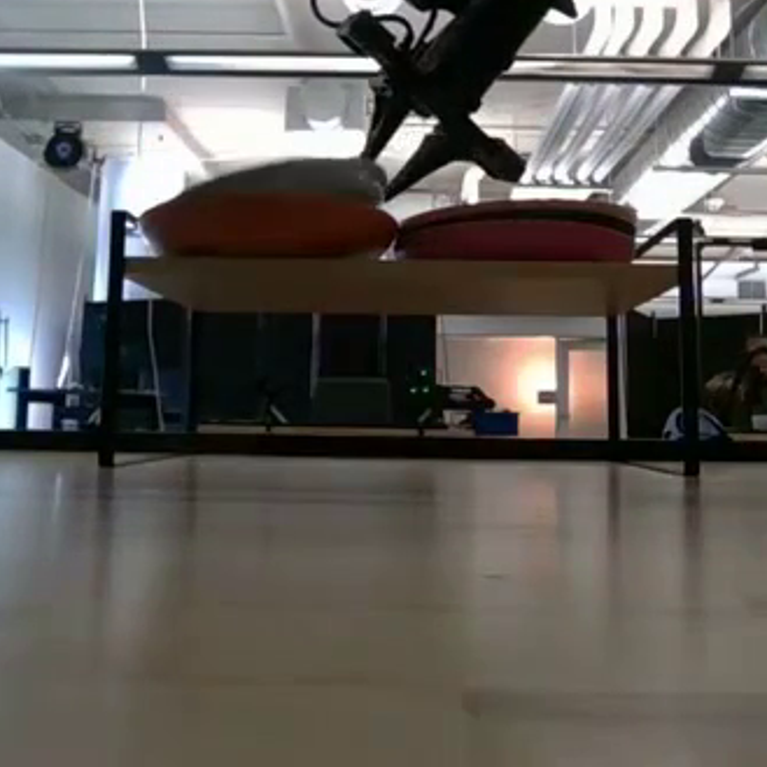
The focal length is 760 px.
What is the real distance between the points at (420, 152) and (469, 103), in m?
0.06
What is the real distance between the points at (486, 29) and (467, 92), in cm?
4.8
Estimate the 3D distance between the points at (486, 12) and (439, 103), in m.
0.07
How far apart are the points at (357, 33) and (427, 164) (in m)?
0.11
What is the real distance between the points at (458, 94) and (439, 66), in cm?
2.6
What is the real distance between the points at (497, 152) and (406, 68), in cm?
9.8
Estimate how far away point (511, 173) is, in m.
0.62
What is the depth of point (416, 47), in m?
0.64
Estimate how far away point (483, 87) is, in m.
0.60
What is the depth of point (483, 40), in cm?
58.3
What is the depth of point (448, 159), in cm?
60.7
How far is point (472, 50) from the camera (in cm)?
58.4
